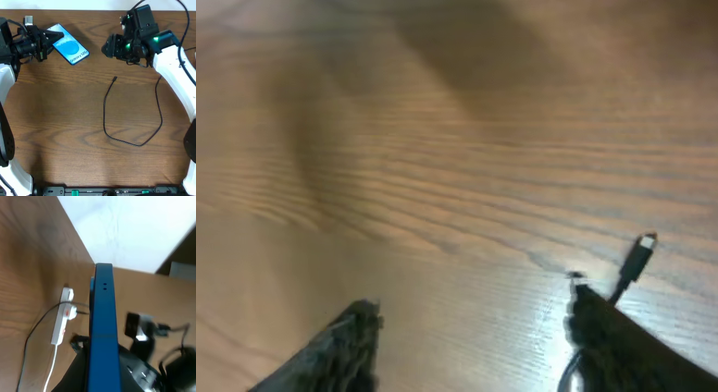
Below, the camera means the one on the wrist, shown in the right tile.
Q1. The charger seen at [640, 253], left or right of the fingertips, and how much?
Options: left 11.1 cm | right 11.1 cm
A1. right 11.1 cm

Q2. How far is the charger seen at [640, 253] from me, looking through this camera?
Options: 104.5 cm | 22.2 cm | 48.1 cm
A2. 22.2 cm

